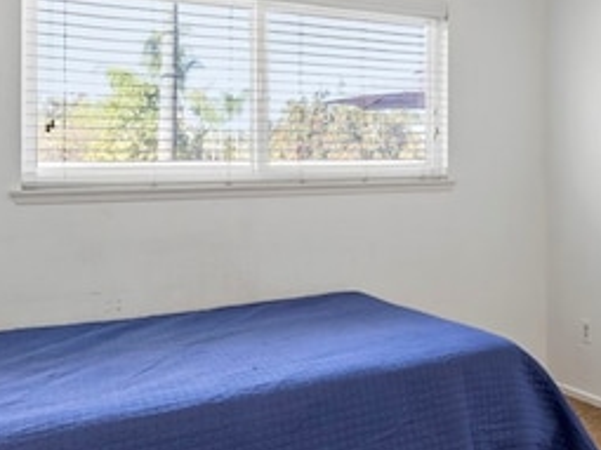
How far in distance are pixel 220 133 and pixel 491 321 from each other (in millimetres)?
1643

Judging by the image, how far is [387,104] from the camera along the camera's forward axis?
373 centimetres

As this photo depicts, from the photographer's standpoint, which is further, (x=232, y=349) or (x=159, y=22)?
(x=159, y=22)

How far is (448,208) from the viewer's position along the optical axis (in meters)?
3.80

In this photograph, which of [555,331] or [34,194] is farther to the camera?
[555,331]

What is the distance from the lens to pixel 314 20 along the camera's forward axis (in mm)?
3578

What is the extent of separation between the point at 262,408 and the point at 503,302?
2.24 metres

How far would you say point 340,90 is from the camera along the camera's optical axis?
3632mm

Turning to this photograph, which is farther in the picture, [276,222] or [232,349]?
[276,222]

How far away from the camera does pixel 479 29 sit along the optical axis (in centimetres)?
382

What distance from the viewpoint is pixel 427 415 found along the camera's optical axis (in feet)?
7.02

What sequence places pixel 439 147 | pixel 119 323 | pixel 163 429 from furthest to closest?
pixel 439 147
pixel 119 323
pixel 163 429

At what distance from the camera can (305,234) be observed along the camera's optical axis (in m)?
3.55

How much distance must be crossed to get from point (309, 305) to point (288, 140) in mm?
777

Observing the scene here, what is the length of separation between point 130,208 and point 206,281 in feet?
1.38

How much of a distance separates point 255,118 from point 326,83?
38 centimetres

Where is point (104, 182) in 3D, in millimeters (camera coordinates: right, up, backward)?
(-724, 167, -3259)

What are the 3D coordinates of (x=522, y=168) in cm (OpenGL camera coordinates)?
(116, 30, -393)

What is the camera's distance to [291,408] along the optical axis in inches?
79.9

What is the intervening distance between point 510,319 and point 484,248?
1.36 feet

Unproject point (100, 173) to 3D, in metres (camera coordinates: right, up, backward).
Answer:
(-0.75, 0.20, -3.28)

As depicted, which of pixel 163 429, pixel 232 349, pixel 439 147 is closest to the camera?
pixel 163 429

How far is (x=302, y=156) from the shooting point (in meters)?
3.58
